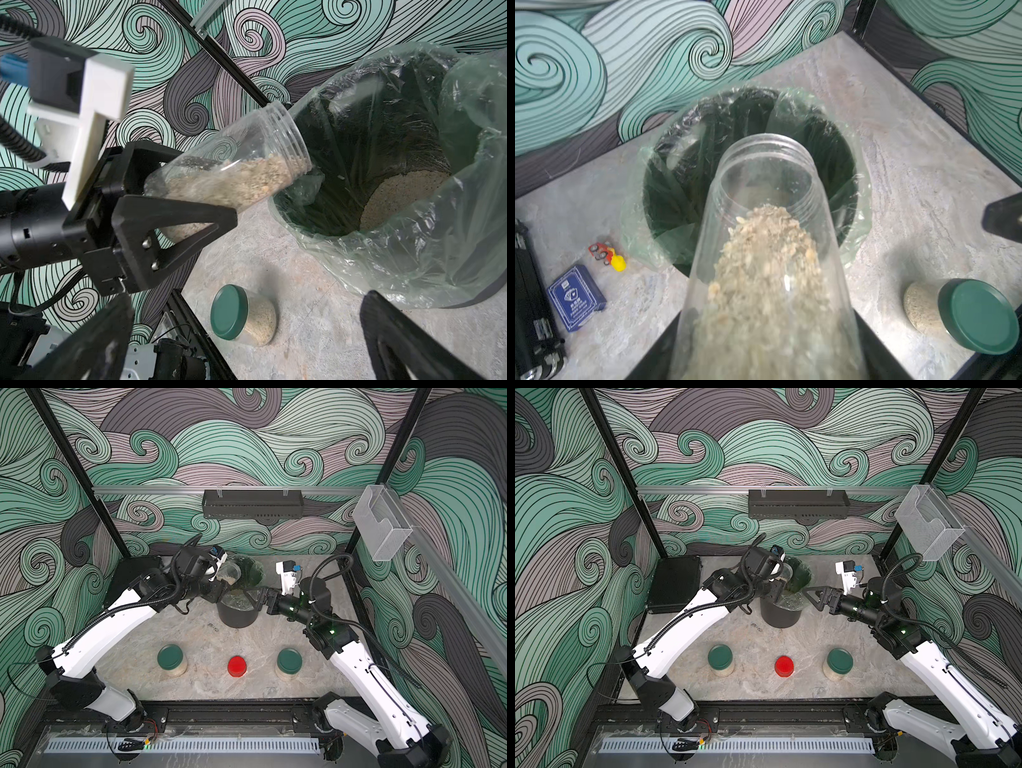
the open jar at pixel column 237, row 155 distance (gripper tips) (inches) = 4
